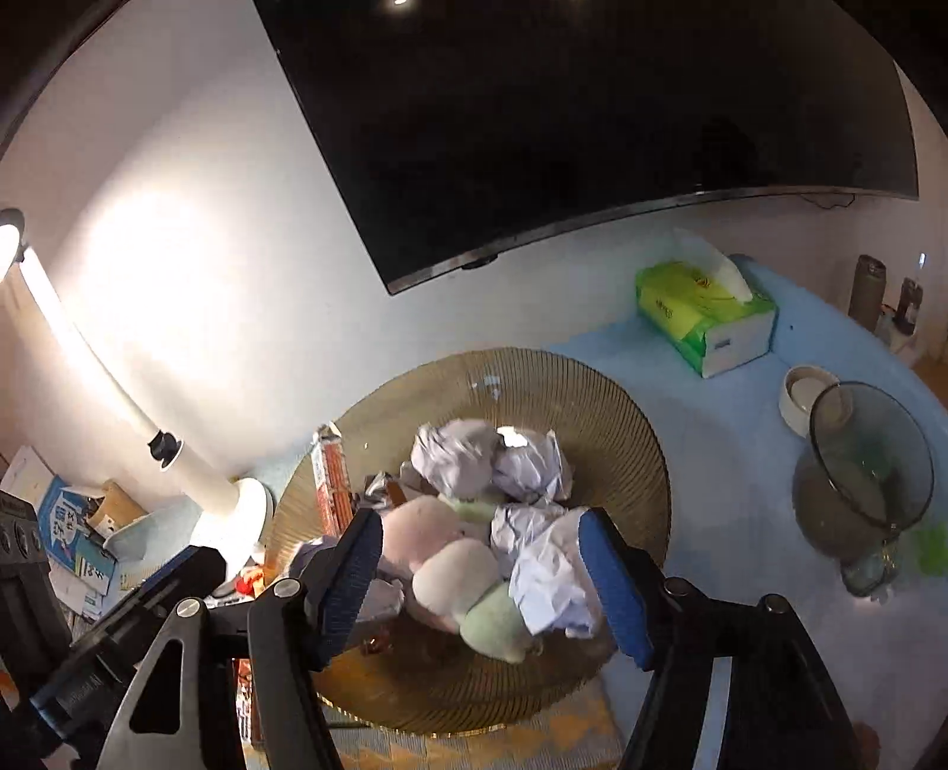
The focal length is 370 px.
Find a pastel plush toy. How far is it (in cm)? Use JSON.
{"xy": [419, 528], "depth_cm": 19.8}
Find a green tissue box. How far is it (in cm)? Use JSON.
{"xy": [718, 332], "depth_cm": 26.0}
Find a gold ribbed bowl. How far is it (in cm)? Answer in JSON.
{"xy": [429, 685], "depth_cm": 16.5}
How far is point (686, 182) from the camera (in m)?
0.19
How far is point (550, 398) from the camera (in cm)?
25.7
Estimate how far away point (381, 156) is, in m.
0.16
